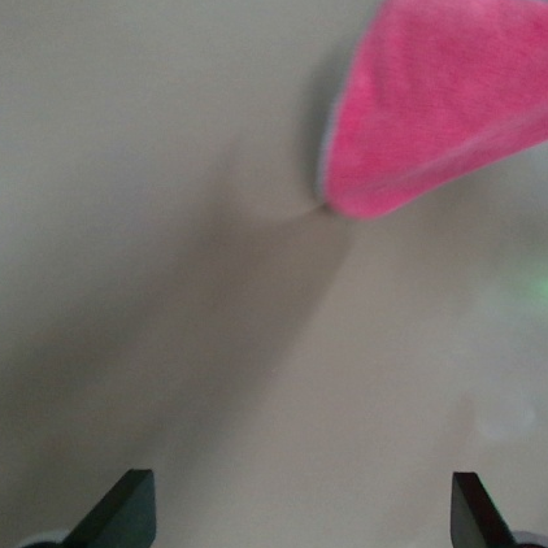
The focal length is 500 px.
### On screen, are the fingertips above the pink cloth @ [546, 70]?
No.

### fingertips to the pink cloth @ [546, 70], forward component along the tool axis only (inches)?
It's 8.7 in.

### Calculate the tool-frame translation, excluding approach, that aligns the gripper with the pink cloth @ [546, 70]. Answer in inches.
It's 6.4 in right and 8.1 in up.

